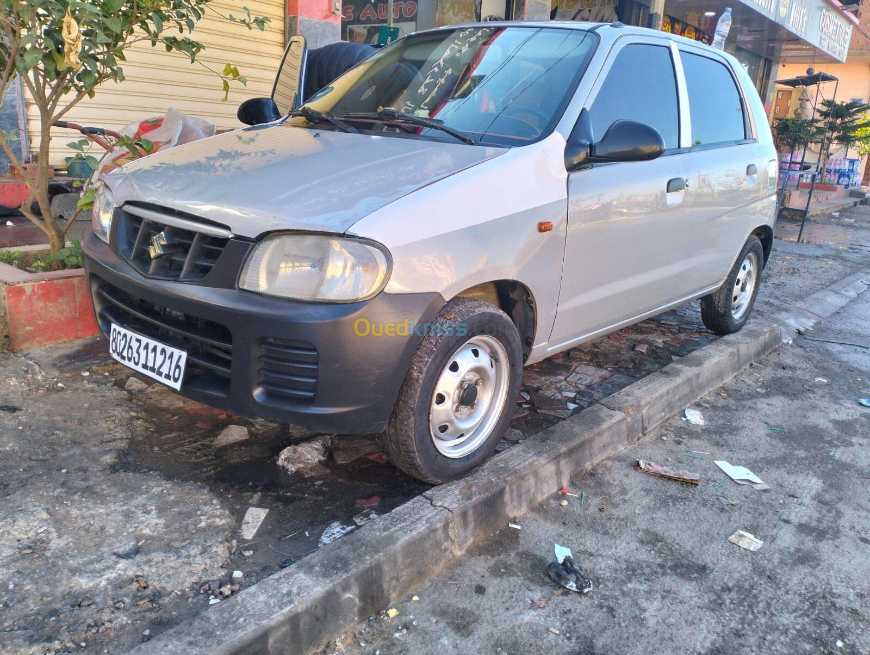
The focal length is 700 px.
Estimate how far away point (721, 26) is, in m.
5.879
